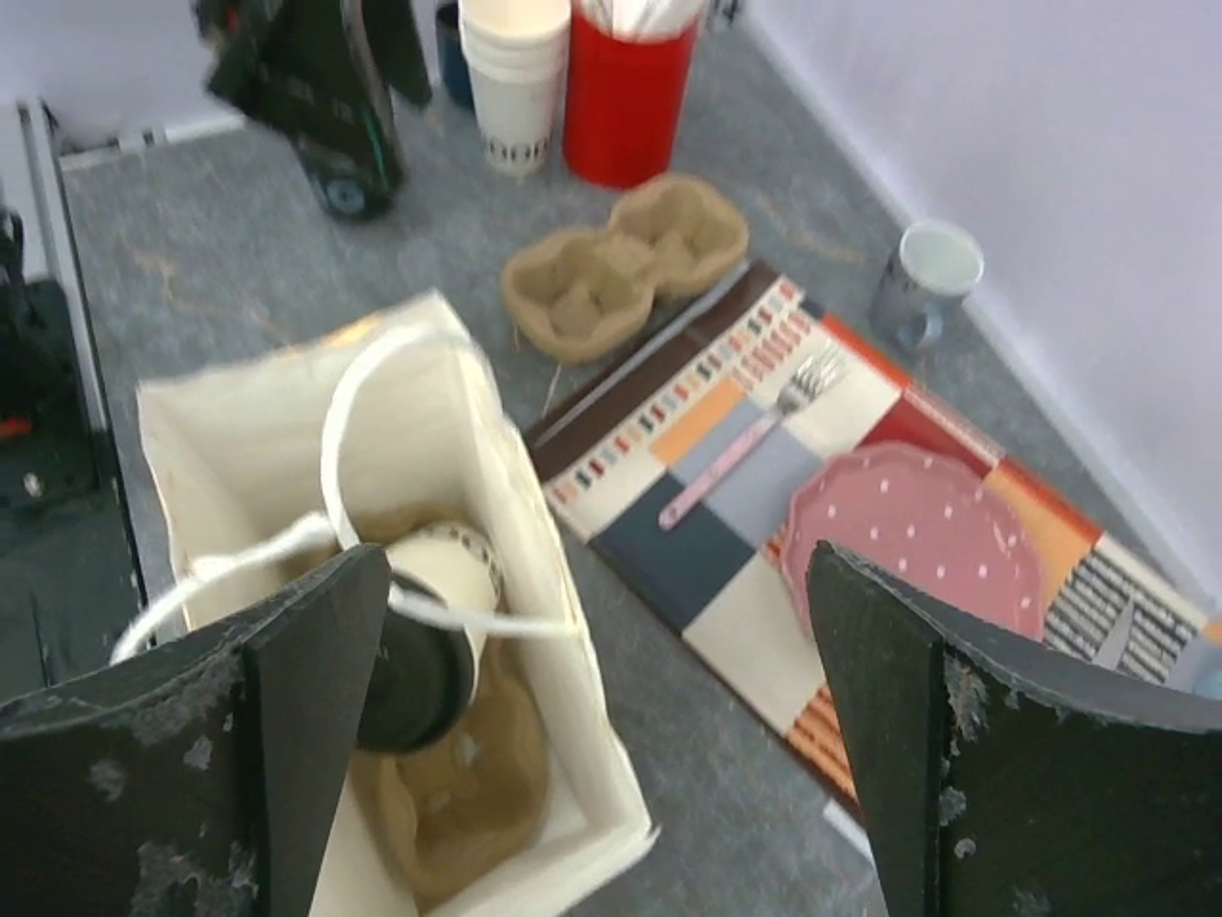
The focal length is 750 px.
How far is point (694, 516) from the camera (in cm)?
55.7
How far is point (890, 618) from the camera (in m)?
0.108
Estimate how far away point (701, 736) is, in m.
0.490
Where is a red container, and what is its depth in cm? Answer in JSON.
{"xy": [625, 85], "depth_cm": 60.4}
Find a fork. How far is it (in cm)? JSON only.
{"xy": [821, 367], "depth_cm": 62.6}
